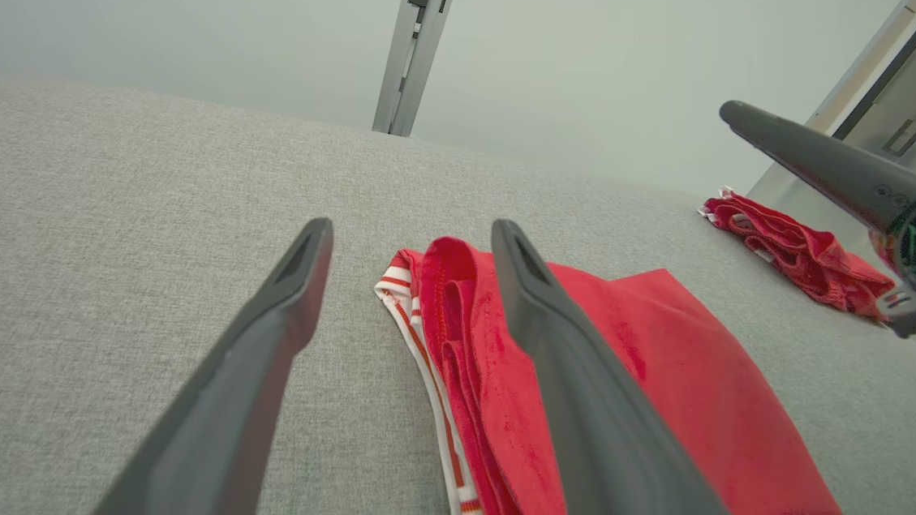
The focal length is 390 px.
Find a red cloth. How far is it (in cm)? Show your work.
Position in the image: (802, 250)
Edge pixels: (784, 273), (817, 230)
Apparent span = √((817 - 784)² + (273 - 230)²) = 54 px
Physical span ≈ 5.2 cm
Depth = focal length · physical span / apparent span = 390 · 5.2 / 54 = 37.6 cm
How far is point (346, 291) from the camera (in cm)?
23.0
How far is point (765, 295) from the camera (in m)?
0.355
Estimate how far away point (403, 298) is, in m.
0.231
